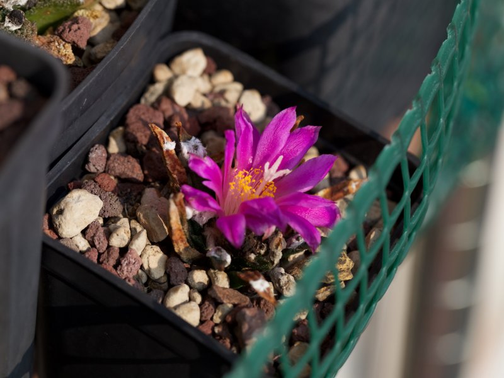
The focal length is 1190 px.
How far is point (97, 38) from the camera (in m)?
0.362
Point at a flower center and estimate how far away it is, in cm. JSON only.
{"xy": [252, 185], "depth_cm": 33.2}
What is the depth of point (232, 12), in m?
0.422
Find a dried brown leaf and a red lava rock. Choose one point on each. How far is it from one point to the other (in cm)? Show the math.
Dried brown leaf: pixel (180, 235), depth ≈ 32.3 cm
Red lava rock: pixel (228, 295), depth ≈ 32.1 cm
Offset in the image plane ≈ 2.1 cm
Depth offset = 32.3 − 32.1 = 0.2 cm
Straight-line distance = √(offset in the image plane² + depth offset²) = √(2.1² + 0.2²) = 2.1 cm
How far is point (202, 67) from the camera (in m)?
0.391
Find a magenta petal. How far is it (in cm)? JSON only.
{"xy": [228, 158], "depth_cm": 32.5}
